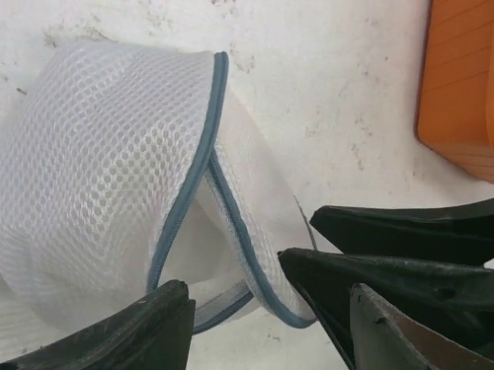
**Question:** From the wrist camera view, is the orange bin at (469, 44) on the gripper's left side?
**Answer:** no

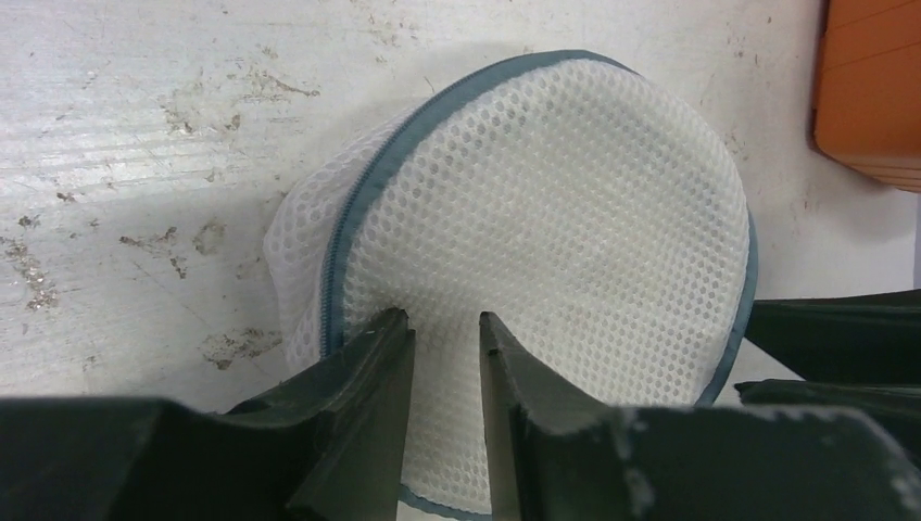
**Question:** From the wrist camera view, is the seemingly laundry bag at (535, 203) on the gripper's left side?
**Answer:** no

